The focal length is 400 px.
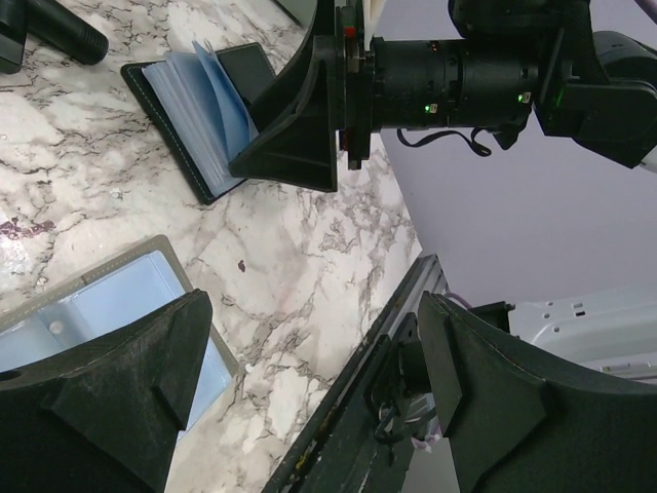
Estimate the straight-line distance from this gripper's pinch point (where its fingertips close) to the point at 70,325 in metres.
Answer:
0.128

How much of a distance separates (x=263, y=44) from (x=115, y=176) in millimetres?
265

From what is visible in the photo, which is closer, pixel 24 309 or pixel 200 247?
pixel 24 309

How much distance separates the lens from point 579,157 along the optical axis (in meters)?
0.610

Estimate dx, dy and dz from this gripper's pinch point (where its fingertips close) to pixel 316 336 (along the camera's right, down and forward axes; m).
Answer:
(-0.007, 0.060, 0.224)

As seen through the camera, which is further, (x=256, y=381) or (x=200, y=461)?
(x=256, y=381)

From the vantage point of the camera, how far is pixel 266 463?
280 millimetres

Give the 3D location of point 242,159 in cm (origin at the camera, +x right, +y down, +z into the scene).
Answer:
(-6.3, -6.5, 28.4)

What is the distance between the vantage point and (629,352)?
368 millimetres

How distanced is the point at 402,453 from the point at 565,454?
0.441m

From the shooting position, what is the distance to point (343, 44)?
21.5cm

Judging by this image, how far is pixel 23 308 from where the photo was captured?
18.0 cm

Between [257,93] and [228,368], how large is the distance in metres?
0.240

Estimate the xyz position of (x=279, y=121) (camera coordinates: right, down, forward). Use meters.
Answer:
(-0.034, -0.084, 0.259)

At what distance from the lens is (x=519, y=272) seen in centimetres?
70.4

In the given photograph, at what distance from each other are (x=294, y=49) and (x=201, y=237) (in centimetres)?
31.5

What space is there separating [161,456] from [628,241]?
0.725m

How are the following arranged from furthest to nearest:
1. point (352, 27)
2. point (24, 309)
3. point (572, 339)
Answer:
1. point (572, 339)
2. point (352, 27)
3. point (24, 309)

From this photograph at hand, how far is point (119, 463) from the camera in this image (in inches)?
3.37

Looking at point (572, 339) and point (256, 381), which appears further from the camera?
point (572, 339)

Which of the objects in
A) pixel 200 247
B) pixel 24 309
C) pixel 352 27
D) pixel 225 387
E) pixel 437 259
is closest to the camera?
pixel 24 309

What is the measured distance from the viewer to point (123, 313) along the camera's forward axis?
8.27 inches

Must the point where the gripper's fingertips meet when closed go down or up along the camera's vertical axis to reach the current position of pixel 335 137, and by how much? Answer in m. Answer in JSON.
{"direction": "up", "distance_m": 0.090}

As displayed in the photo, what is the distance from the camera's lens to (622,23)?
0.538 metres

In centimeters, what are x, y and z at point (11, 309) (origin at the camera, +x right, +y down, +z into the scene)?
(-14.2, 2.6, 17.6)

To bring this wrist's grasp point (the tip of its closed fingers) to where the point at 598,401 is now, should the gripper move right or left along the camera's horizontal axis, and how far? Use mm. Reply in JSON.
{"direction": "right", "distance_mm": 41}

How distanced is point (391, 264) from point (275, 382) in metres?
0.310
